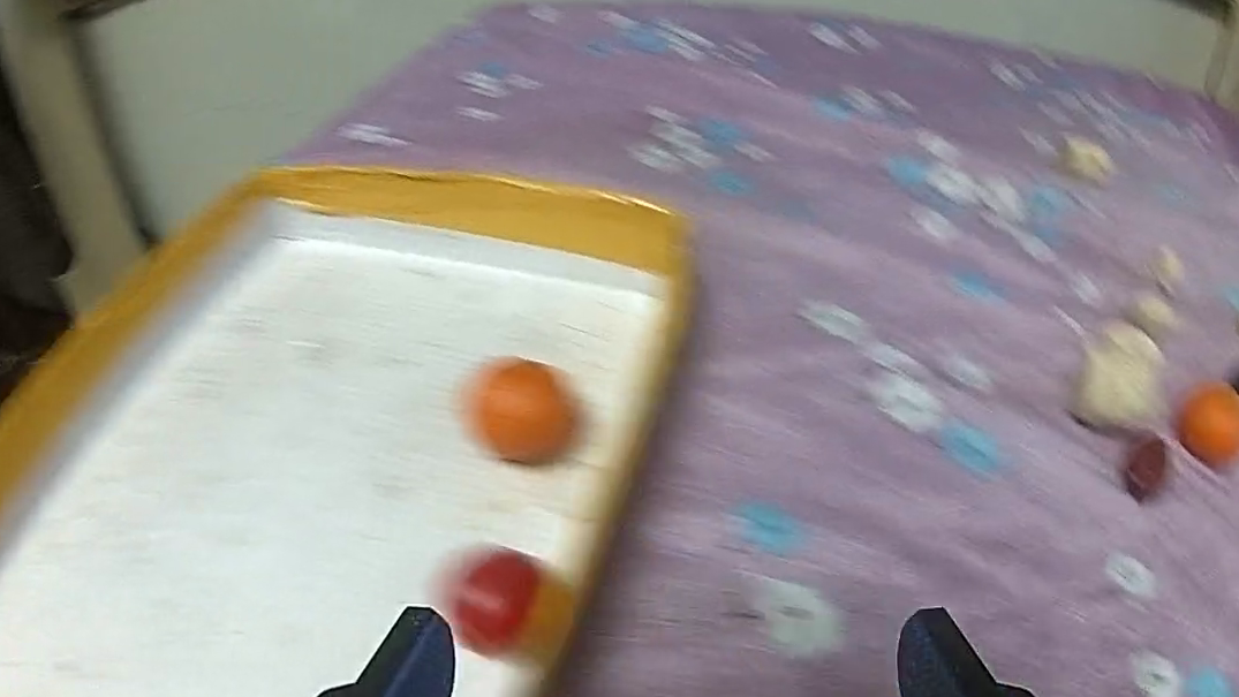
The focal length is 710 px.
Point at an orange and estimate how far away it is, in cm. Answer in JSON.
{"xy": [520, 409], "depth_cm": 20.2}
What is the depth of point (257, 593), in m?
0.180
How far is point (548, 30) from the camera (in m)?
0.520
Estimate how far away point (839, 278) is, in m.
0.292
